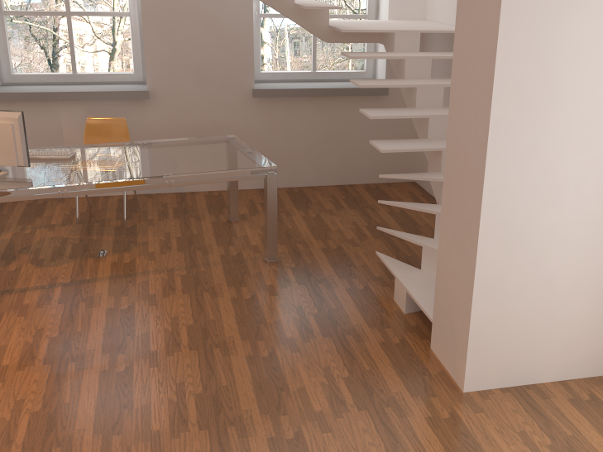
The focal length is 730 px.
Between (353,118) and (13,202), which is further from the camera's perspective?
(353,118)

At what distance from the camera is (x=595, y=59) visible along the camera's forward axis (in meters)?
3.37

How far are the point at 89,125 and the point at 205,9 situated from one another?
1478 millimetres

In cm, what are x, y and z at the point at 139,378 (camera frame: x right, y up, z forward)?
(-88, -83, 401)

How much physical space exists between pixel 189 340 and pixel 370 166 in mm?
3680

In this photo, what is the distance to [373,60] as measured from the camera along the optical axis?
7561mm

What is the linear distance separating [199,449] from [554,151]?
2.20 m

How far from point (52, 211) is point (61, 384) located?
10.0 feet

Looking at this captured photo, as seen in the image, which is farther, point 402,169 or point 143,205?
point 402,169

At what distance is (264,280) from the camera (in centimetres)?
525

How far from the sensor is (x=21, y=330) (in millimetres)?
4527

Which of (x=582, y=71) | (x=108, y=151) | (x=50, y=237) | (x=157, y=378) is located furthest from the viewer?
(x=50, y=237)

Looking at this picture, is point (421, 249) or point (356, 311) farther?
point (421, 249)

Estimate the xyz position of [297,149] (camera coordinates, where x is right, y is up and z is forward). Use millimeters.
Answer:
(-38, 757, 7352)

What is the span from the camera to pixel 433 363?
414 centimetres

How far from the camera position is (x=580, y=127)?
11.4 feet

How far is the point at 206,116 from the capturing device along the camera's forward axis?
707 centimetres

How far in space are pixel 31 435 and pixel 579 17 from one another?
3198 mm

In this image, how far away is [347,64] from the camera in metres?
9.30

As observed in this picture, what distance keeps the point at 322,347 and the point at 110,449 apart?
1.39 meters

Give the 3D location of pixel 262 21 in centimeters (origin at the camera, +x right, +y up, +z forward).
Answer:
(-46, 245, 893)

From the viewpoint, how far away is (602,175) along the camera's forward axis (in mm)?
3580

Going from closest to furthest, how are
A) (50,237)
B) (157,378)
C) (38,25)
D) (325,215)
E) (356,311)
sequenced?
(157,378)
(356,311)
(50,237)
(325,215)
(38,25)
